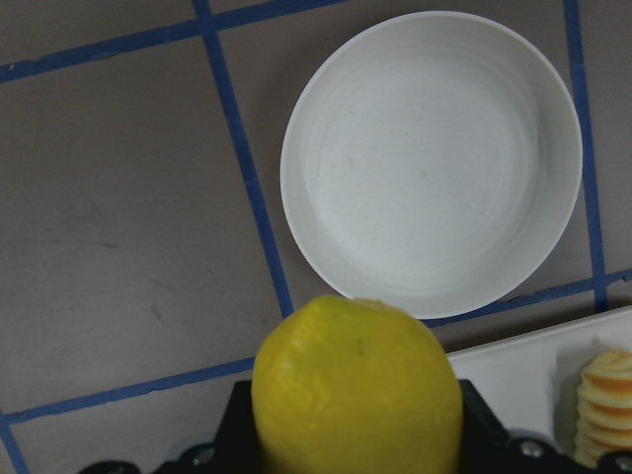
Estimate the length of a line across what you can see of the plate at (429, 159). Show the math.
True size ≈ 19.9 cm
Edges: (289, 118), (573, 205)
Apparent size = √((573 - 289)² + (205 - 118)²) = 297 px
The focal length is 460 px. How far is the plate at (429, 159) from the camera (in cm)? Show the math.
Depth = focal length × true size / apparent size = 460 × 19.9 / 297 = 30.8 cm
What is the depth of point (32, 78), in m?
0.291
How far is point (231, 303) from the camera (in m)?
0.340
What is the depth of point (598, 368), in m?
0.353
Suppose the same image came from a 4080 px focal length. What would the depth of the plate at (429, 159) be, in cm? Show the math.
Depth = focal length × true size / apparent size = 4080 × 19.9 / 297 = 273.4 cm
